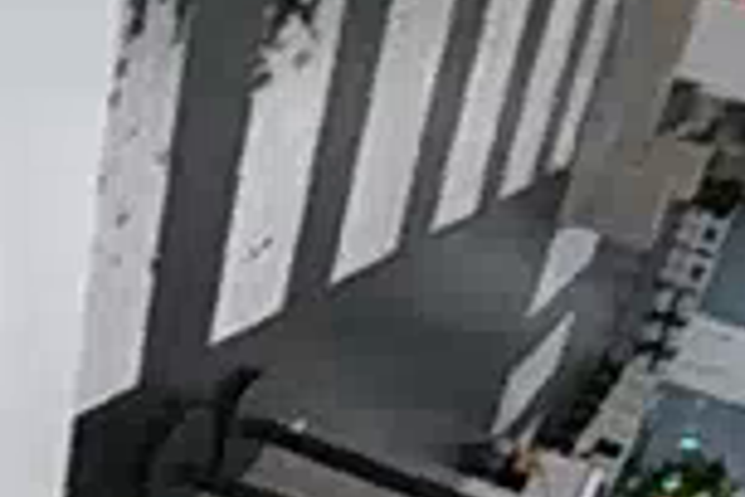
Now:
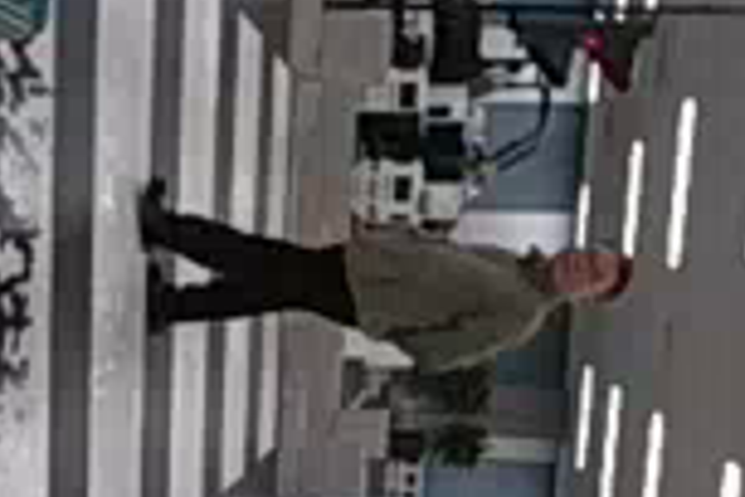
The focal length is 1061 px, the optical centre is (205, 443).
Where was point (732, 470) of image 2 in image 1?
out of view
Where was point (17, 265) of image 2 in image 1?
out of view
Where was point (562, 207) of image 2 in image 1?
out of view
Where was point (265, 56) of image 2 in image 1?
out of view
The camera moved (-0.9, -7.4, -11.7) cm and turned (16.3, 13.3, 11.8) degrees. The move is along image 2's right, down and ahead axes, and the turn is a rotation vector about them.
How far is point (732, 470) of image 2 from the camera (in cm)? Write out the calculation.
Match in image 1: out of view, so can't triangulate
Depth ≈ 601.4 cm
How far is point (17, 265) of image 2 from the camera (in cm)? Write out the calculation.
Match in image 1: out of view, so can't triangulate
Depth ≈ 261.7 cm
